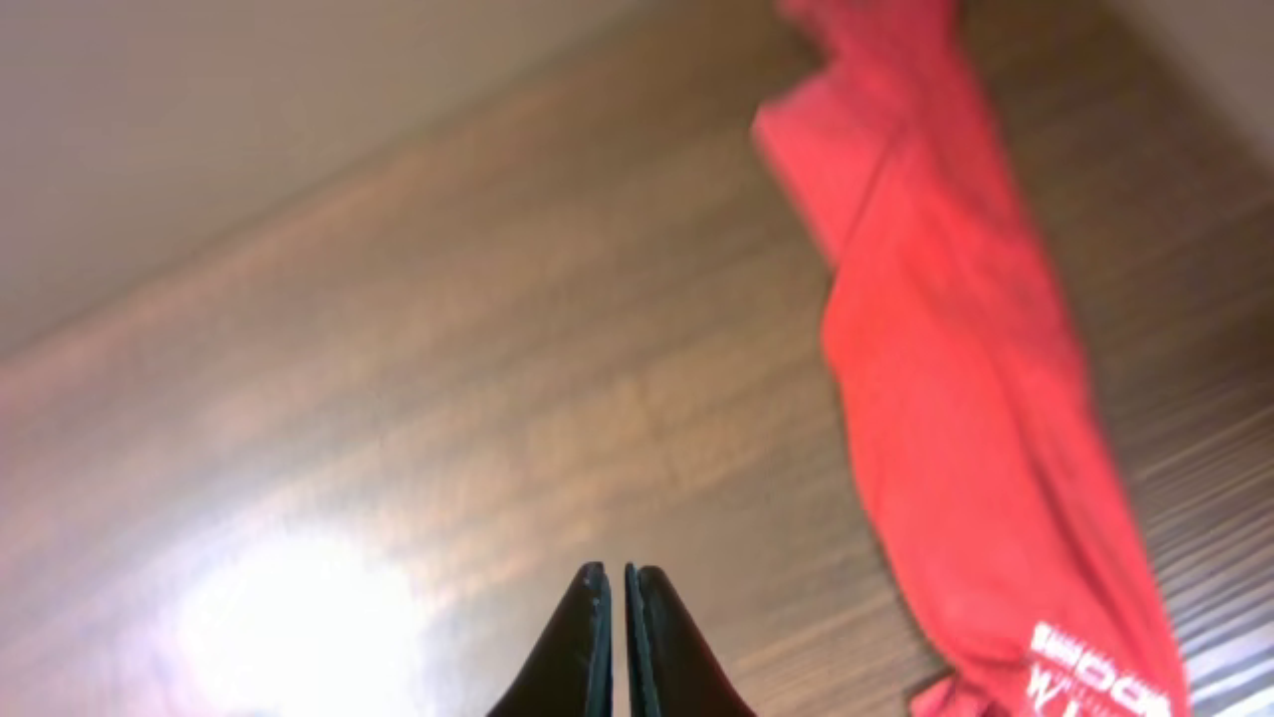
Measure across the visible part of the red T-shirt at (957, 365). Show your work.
Physical size ≈ 16.3 cm
Edges: (842, 397), (1073, 334)
Size in the image = √((1073 - 842)² + (397 - 334)²) = 239 px
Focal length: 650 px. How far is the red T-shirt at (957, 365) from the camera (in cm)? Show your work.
Distance from the camera = focal length × physical size / size in the image = 650 × 16.3 / 239 = 44.3 cm
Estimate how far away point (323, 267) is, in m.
0.566
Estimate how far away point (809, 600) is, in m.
0.442
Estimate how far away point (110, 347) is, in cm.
58.2
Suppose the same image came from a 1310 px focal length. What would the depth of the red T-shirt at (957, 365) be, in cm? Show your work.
Distance from the camera = focal length × physical size / size in the image = 1310 × 16.3 / 239 = 89.3 cm
